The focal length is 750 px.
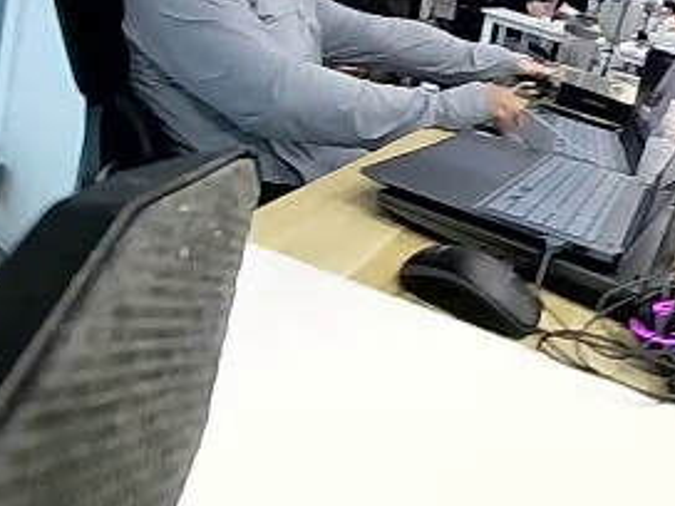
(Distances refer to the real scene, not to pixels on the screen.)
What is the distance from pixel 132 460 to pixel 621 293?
0.57 m

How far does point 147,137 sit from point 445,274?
585 mm

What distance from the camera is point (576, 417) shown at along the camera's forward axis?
1.510ft

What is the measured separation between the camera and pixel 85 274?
0.225 ft

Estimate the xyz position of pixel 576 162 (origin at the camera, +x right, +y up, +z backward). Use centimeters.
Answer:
(33.7, 12.6, -101.8)

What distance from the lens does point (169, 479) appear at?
0.09m

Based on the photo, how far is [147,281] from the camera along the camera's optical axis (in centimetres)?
7.6

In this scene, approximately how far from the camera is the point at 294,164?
101.8cm

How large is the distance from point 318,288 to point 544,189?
0.39 meters

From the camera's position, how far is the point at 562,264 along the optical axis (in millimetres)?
634

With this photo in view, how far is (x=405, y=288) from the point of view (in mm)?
598

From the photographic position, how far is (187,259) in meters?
0.09

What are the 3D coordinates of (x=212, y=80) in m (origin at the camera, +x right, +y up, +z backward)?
(-0.148, 0.209, -0.925)

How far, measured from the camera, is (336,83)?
95.0 cm

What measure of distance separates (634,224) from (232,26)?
0.53m

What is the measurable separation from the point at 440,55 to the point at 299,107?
1.516 feet

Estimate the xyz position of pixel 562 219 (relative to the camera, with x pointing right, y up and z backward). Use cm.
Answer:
(22.2, 3.2, -72.4)
